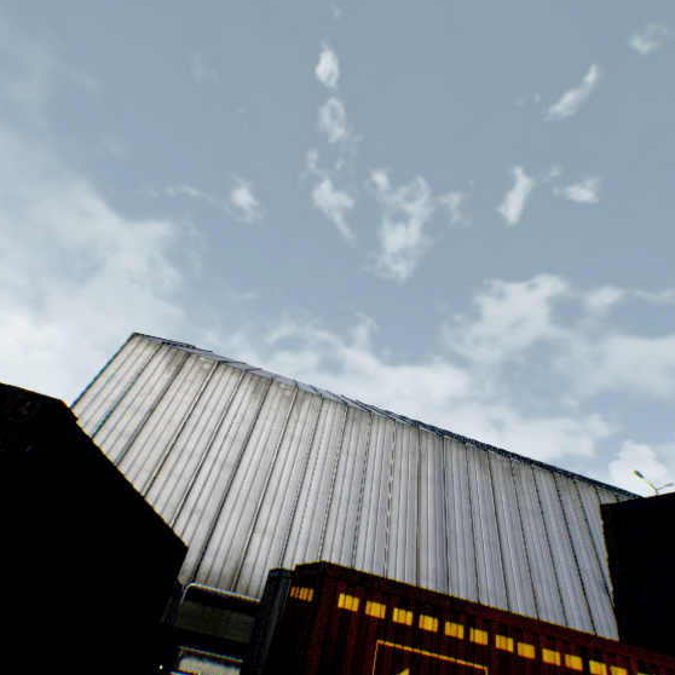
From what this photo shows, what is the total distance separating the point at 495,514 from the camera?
1927cm

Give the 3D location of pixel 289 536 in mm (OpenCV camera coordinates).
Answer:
(-1907, 8158, 15809)

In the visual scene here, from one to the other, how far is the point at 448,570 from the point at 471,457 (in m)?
6.33

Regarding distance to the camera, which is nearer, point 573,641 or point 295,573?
point 573,641

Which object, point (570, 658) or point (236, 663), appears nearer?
point (570, 658)

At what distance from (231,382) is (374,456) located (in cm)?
814

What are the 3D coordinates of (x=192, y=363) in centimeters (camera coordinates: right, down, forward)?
(-730, 144, 2006)

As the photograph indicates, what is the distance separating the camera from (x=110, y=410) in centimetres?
1707

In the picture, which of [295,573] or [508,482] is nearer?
[295,573]

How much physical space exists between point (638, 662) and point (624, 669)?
0.34m

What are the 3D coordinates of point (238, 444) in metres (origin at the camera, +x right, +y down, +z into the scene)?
(-4.44, 4.97, 17.83)

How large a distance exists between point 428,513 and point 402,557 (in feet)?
8.37

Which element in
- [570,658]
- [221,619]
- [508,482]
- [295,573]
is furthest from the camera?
[508,482]

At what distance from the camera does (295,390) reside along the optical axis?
20688mm

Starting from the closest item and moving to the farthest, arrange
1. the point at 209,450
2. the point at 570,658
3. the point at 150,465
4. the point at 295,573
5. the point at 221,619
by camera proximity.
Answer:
the point at 570,658 → the point at 295,573 → the point at 221,619 → the point at 150,465 → the point at 209,450

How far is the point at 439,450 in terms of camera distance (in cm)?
2096

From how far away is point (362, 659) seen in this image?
18.3 ft

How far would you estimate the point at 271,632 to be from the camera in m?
9.44

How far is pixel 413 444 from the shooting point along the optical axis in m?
20.7

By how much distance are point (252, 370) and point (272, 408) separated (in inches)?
187

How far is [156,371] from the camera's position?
1911 centimetres

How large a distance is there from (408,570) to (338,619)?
12305mm

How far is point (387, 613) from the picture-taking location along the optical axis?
5953mm
